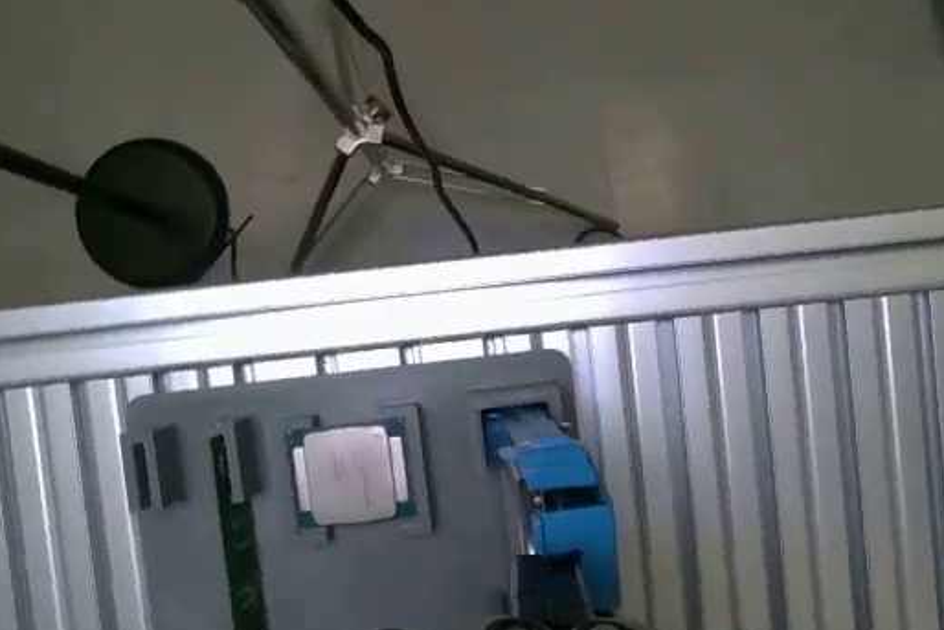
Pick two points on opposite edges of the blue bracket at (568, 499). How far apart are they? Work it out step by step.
Physical span ≈ 2.2 cm
Edges: (530, 520), (600, 483)
Span in pixels = √((600 − 530)² + (520 − 483)²) = 79 px
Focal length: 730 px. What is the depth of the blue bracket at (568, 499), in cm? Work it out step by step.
Distance = focal length × physical span / span in pixels = 730 × 2.2 / 79 = 20.3 cm
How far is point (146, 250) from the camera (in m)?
1.063
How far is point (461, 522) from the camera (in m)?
0.330
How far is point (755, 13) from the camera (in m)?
1.145
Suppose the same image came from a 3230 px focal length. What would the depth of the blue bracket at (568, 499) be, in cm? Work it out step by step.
Distance = focal length × physical span / span in pixels = 3230 × 2.2 / 79 = 89.9 cm
